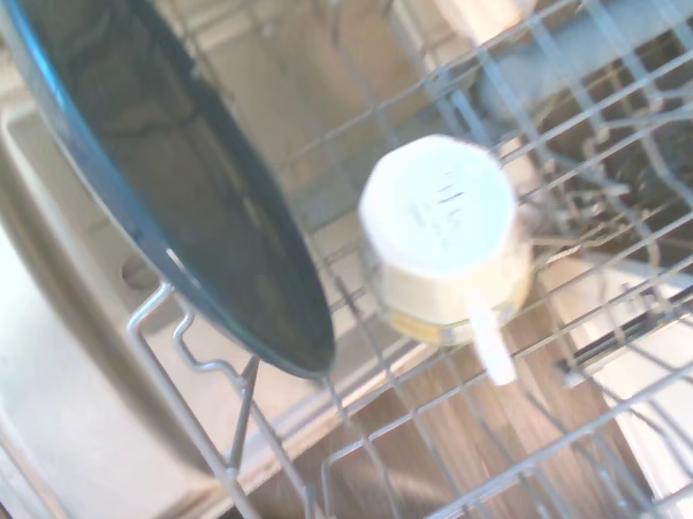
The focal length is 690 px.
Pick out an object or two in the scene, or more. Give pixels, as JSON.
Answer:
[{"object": "dark plate", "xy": [169, 177]}, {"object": "mug", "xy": [446, 238]}]

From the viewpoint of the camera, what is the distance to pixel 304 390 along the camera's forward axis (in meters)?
0.60

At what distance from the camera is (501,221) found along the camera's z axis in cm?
27.0

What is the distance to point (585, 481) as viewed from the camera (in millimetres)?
1134

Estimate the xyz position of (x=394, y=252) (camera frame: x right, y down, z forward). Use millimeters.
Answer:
(19, -3, 272)

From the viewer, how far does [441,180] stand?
0.28 metres

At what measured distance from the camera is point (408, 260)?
0.888ft

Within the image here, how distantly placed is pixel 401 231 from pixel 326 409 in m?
0.35

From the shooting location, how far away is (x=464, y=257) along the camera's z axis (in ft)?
0.88

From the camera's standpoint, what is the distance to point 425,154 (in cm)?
28.5

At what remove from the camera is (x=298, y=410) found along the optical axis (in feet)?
1.95

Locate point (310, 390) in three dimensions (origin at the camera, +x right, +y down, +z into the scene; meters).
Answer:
(-0.031, 0.113, 0.597)
